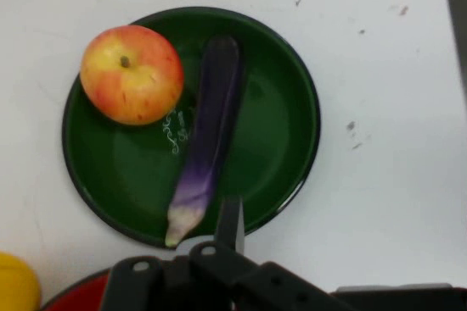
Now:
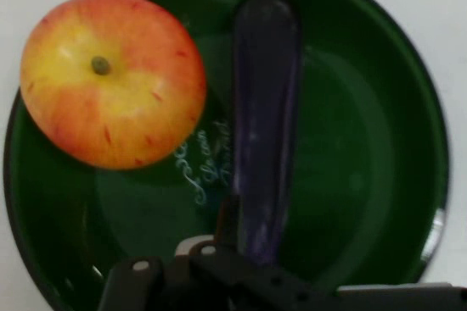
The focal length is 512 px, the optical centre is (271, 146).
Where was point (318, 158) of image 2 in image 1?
[248, 130]
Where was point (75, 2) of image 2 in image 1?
[116, 28]
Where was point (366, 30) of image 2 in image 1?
[280, 57]
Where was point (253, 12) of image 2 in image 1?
[215, 42]
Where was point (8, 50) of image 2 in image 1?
[69, 59]
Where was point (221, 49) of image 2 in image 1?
[197, 65]
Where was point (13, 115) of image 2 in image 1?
[71, 91]
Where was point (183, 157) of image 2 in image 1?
[168, 126]
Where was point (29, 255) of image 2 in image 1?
[72, 168]
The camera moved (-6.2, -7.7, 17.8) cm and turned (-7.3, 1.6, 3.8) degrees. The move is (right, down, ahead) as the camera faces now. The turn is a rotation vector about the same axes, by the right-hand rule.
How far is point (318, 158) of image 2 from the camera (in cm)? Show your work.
Same point in image 1: (248, 130)
Lens distortion: small
With the camera's turn undone = (248, 130) rotated by (7.3, -1.6, -3.8) degrees = (230, 66)
Shift in y = 66 - 158 = -92 px
Pixels from centre = 66 - 146 = -80 px
Depth = (focal length * move down - pixels from centre * move ahead) / shift = (512 * (-7.7) - (-80) * 17.8) / (-92) = (-3942.4 - (-1424)) / (-92) = -2518.4 / (-92) = 27.4 cm
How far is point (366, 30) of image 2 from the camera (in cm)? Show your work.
Same point in image 1: (280, 57)
Lens distortion: small
With the camera's turn undone = (280, 57) rotated by (7.3, -1.6, -3.8) degrees = (257, -12)
Shift in x = 257 - 366 = -109 px
Pixels from centre = 257 - 271 = -14 px
Depth = (focal length * move right - pixels from centre * move ahead) / shift = (512 * (-6.2) - (-14) * 17.8) / (-109) = (-3174.4 - (-249.2)) / (-109) = -2925.2 / (-109) = 26.8 cm
